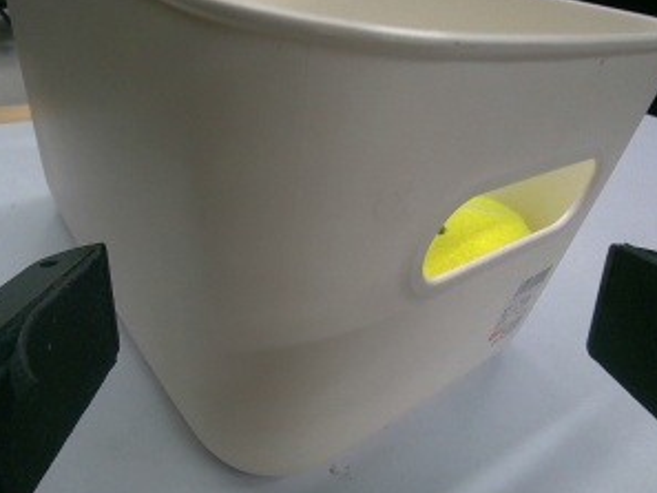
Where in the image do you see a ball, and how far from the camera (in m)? (x=478, y=228), 0.201 m
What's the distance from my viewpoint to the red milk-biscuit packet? Not in frame
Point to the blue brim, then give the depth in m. Not visible
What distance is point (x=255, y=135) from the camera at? About 0.086 m
